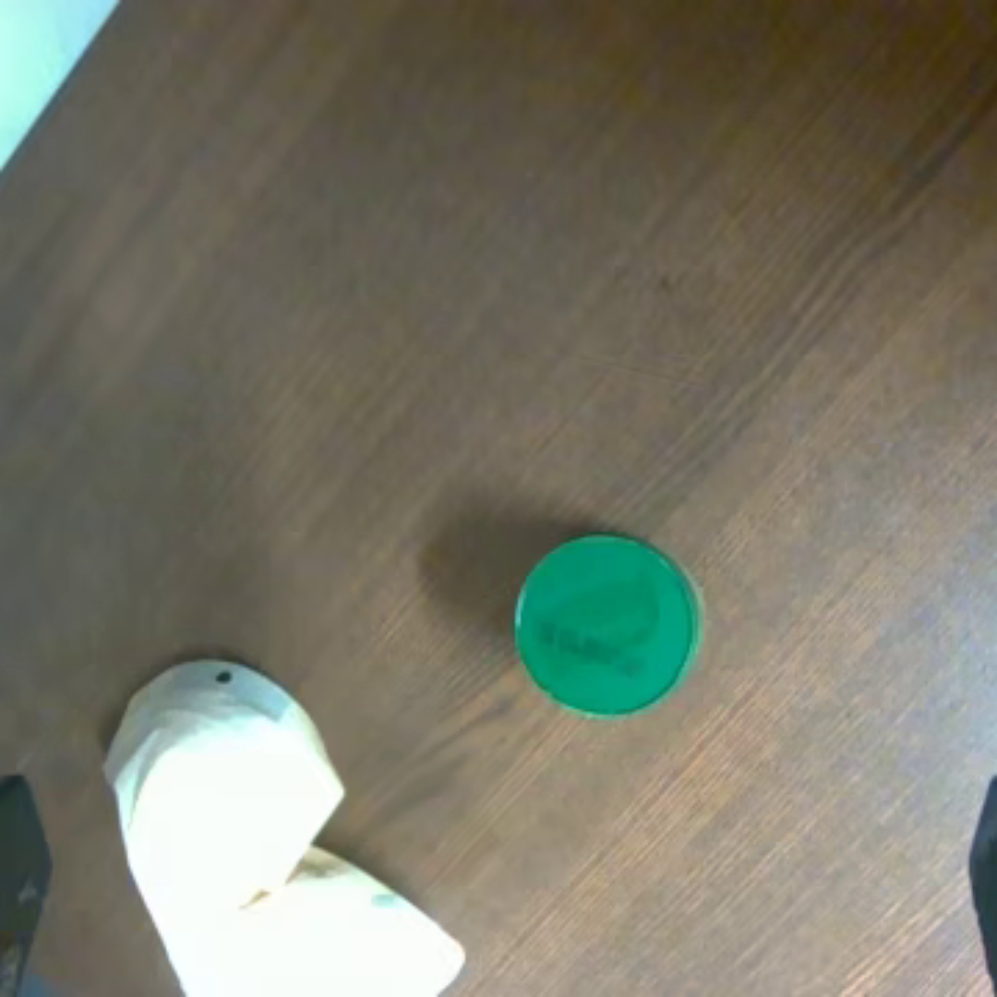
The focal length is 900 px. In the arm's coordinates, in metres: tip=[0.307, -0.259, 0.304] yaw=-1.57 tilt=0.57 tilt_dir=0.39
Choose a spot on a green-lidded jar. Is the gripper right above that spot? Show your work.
Green-lidded jar: pixel (610, 610)
Where the gripper would land: (679, 655)
Offset right in the image ≈ -0.024 m
Offset up in the image ≈ 0.016 m
Image right, in the arm's axes = (cos(yaw), sin(yaw)) = (cos(-1.57), sin(-1.57)) = (0.001, -1.000)
Image up, in the arm's axes = (-sin(yaw), cos(yaw)) = (1.000, 0.001)
Move = offset right × image right + offset up × image up = -0.024 × (0.001, -1.000) + 0.016 × (1.000, 0.001) = (0.016, 0.024) m
Target = tip + move = (0.307, -0.259) + (0.016, 0.024) = (0.323, -0.235) m
Length of the move = √(0.016² + 0.024²) = 0.029 m
Lined up (within 0.02 m)? 0.029 ≥ 0.02, so no
